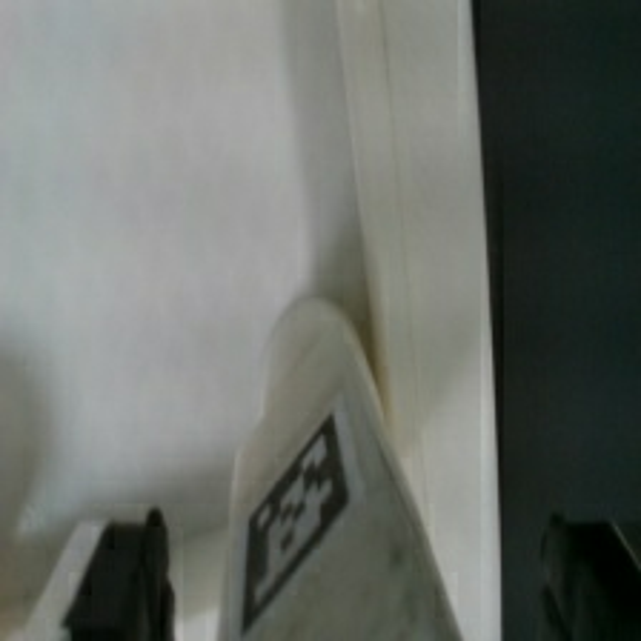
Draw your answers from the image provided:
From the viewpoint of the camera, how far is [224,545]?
0.136 metres

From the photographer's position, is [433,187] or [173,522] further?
[173,522]

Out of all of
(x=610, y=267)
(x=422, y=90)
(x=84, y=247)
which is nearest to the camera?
(x=422, y=90)

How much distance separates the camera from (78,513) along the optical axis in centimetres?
13.6

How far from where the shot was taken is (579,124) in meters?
0.137

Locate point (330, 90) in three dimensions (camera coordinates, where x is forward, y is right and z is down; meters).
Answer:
(0.125, 0.001, -0.035)

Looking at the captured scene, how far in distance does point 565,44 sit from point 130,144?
0.409ft

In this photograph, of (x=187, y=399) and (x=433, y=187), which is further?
(x=187, y=399)

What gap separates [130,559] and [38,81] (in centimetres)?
8.4

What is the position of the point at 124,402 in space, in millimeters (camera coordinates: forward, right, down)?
(132, -59, 14)

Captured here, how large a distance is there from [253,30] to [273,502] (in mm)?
73

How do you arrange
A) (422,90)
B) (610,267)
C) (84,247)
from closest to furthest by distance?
(422,90) < (84,247) < (610,267)

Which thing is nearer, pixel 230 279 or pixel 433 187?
pixel 433 187

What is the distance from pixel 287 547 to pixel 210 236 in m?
0.069

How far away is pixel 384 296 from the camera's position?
11.1 centimetres

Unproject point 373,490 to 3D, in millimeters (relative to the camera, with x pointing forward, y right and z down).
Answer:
(73, 8, 16)

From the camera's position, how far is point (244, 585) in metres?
0.076

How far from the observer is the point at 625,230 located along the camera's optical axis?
144mm

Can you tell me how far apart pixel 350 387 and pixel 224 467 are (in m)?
0.060

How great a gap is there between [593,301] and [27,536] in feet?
0.592

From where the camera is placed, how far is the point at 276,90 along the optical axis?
0.124m

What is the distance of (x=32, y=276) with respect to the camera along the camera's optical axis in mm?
125

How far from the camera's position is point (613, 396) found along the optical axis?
153mm
